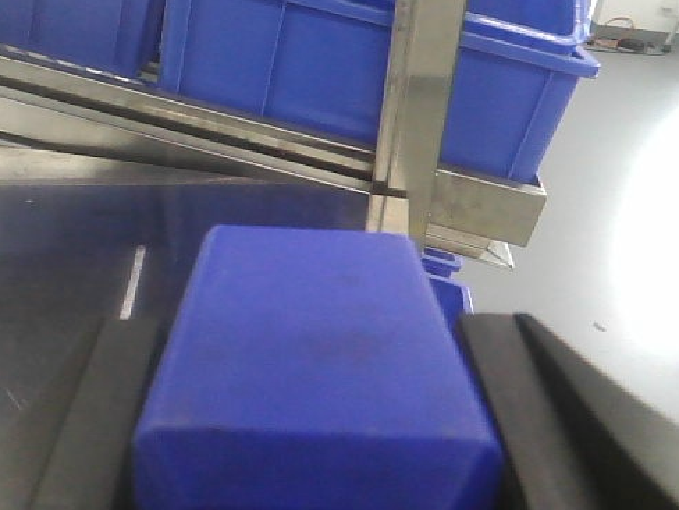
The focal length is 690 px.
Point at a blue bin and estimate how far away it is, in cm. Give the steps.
Location: (313, 406)
Opposite edges: (155, 379), (472, 379)
Span in pixels = 472 - 155 = 317 px
True span ~ 3.9 cm
Depth = focal length * true span / span in pixels = 690 * 3.9 / 317 = 8.5 cm
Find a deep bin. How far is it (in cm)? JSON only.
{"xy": [276, 50], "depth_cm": 75.9}
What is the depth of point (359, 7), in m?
0.715
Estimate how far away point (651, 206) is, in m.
2.816
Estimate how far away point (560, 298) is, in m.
2.146
